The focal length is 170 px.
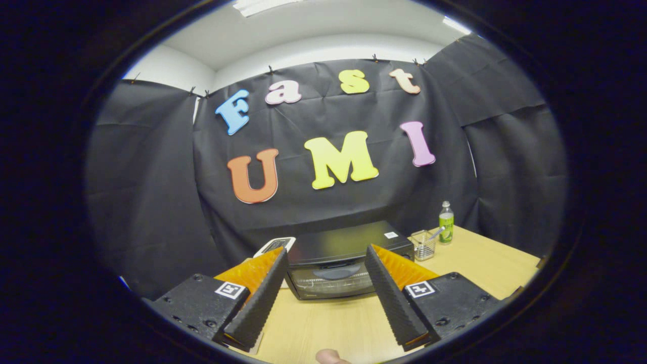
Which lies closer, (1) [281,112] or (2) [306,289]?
(2) [306,289]

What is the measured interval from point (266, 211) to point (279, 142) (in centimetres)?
47.1

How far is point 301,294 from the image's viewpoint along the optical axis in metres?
0.364

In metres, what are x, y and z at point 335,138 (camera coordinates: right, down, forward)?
(0.046, -0.341, 0.937)

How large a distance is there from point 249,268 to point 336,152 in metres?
0.877

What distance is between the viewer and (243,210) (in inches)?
34.46

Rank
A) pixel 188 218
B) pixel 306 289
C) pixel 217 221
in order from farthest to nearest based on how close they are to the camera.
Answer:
1. pixel 217 221
2. pixel 188 218
3. pixel 306 289

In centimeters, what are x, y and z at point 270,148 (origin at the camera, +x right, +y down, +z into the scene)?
(-33.8, -27.1, 92.0)

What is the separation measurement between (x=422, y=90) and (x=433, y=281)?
4.810 feet

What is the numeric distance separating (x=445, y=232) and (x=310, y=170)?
2.429 ft

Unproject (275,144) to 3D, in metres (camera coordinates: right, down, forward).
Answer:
(-0.314, -0.301, 0.928)

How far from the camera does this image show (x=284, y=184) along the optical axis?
0.882m

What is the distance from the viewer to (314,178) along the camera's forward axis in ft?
2.916

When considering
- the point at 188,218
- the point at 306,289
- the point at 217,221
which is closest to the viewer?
the point at 306,289

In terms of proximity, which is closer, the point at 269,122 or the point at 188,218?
the point at 188,218

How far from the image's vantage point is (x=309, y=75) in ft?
3.247

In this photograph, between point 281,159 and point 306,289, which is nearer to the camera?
point 306,289

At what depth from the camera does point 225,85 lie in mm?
1038

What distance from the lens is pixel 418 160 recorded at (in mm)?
864

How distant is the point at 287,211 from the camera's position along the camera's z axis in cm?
86.3

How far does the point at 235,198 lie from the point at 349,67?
55.68 inches

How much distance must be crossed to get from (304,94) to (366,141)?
586mm

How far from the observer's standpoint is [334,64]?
1001 millimetres
